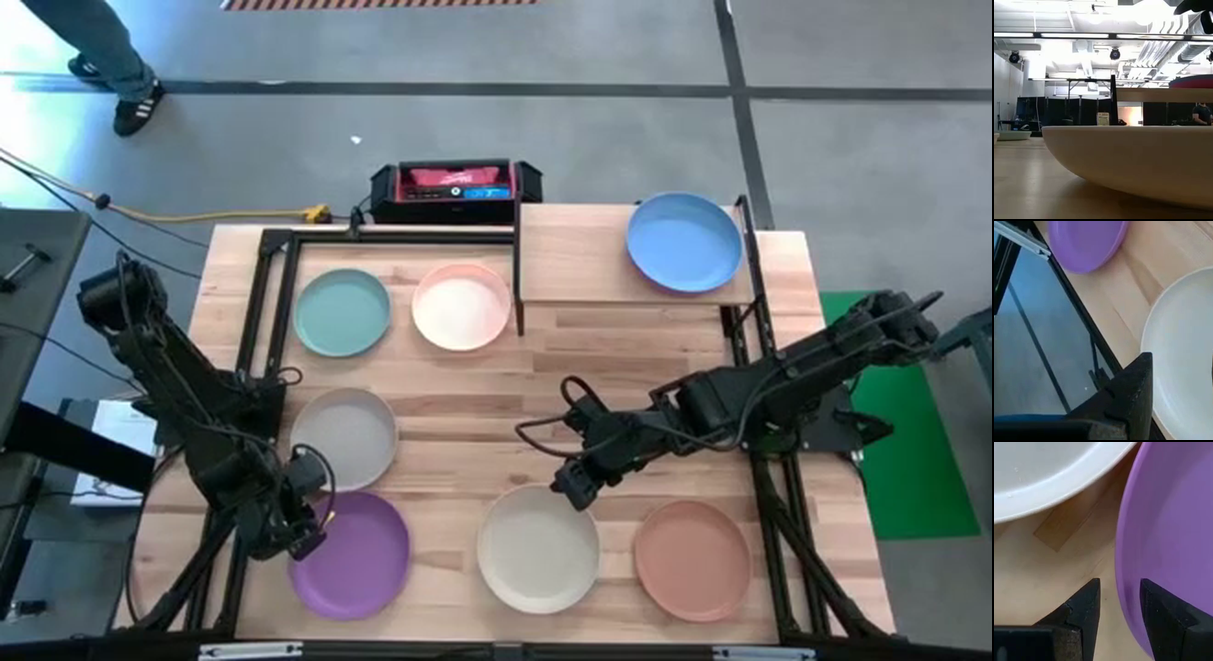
* **the spot at x=994, y=388 depth from viewpoint (m):** 3.176
* **measured depth of the spot at x=1018, y=305 (m):** 2.557
* **nearest pick (the spot at x=1097, y=272, the spot at x=1119, y=390):** spot at x=1119, y=390
* **distance from camera to the spot at x=1098, y=278 (m):** 0.432
